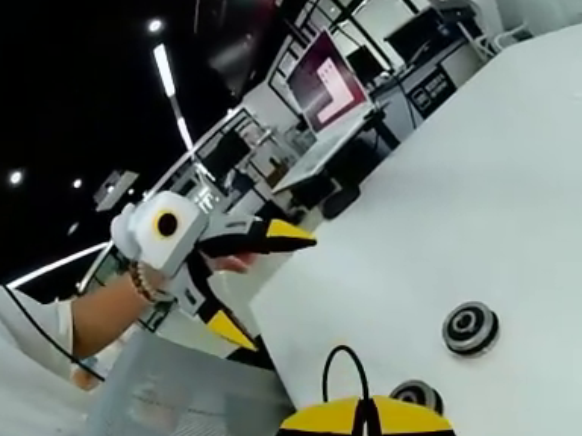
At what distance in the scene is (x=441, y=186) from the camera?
42.2cm

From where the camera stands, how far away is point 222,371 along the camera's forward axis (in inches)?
13.86

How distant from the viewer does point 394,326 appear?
285mm

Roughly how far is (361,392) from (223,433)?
143 millimetres

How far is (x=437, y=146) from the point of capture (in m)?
0.558

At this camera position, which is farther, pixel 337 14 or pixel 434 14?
pixel 337 14

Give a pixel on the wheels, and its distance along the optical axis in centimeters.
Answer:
(413,395), 18.7 centimeters

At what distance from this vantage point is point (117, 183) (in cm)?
401.0

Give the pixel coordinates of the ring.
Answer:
[329,368]

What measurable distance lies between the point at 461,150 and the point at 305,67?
54.7 cm

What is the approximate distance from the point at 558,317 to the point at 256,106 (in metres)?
5.184

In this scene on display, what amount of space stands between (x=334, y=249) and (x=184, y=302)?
306 mm

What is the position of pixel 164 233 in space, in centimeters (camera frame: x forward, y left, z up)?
(29.4, 12.4, -1.4)

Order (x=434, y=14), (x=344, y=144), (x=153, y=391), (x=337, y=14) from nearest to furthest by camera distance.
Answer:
(x=153, y=391)
(x=344, y=144)
(x=434, y=14)
(x=337, y=14)

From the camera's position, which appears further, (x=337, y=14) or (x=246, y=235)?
(x=337, y=14)

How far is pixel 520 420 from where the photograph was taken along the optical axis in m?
0.127

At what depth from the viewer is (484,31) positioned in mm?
1646

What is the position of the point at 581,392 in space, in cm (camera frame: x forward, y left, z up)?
(10.6, -16.1, -10.3)

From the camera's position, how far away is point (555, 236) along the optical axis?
0.204 m
